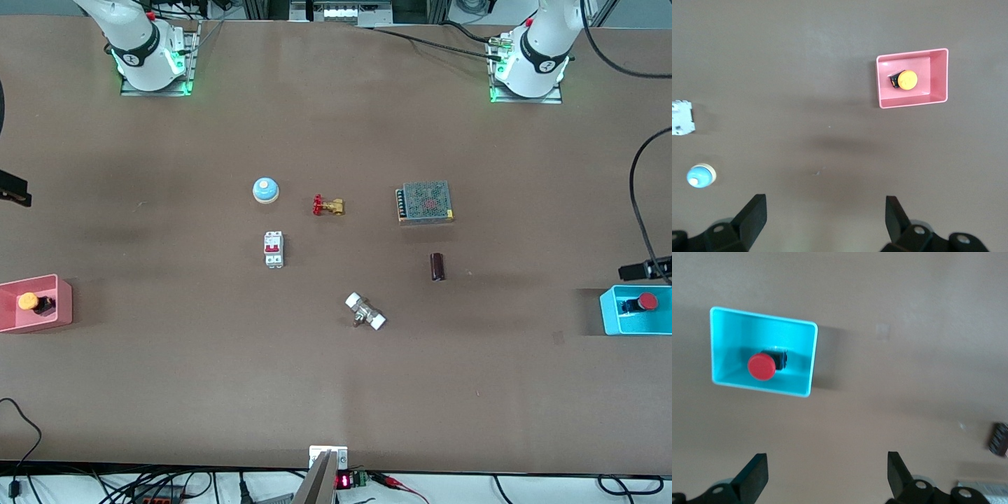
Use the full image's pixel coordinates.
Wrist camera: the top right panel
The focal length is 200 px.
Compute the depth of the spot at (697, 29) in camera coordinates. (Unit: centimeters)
Its depth is about 46.2 centimeters.
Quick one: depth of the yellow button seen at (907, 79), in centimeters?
40.8 centimeters, roughly.
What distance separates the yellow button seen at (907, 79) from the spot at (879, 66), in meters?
approx 0.095 meters
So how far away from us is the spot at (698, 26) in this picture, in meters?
Estimated at 0.460 meters.
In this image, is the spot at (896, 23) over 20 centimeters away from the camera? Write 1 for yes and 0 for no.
1
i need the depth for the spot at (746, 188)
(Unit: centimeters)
The depth is 56.5 centimeters.
